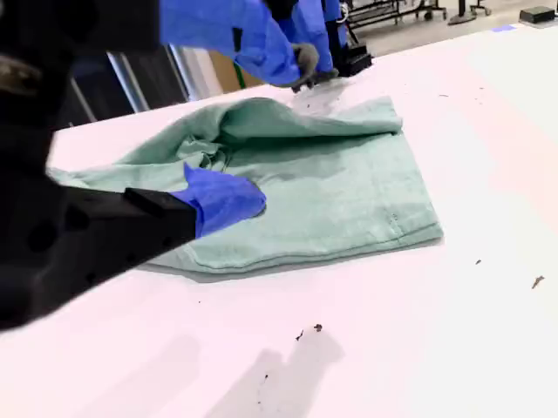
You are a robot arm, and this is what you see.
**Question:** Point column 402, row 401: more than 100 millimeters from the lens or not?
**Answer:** Yes

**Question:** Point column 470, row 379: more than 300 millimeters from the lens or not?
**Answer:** No

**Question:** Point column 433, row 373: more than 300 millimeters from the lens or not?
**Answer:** No

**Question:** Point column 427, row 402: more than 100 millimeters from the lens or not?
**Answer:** Yes

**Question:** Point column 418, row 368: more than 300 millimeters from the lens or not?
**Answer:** No

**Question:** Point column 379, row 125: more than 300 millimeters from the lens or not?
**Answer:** Yes

